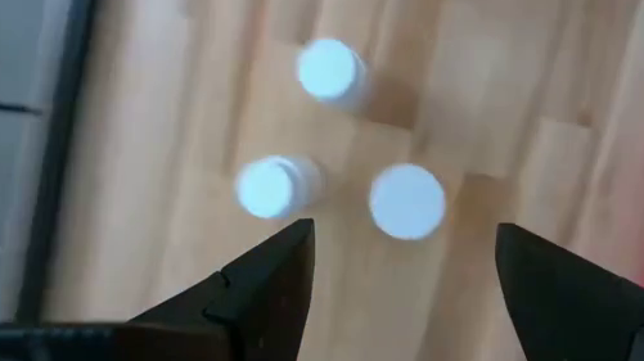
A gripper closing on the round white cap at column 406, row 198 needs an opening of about 4 cm.
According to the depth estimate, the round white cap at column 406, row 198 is 25 cm from the camera.
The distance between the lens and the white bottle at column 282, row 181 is 25 cm.
